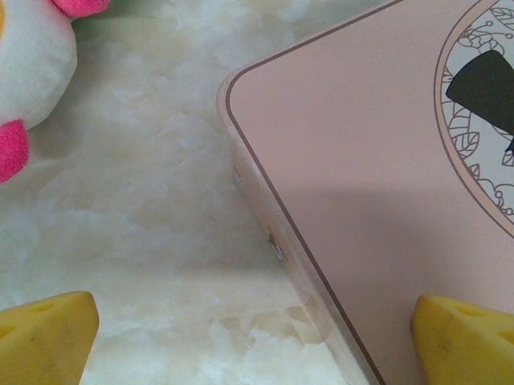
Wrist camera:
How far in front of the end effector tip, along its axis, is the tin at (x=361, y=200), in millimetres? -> 24 millimetres ahead.
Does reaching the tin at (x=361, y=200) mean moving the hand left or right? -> It's right for the tin at (x=361, y=200).
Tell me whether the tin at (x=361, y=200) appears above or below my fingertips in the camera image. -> In the camera image, the tin at (x=361, y=200) is above the fingertips.
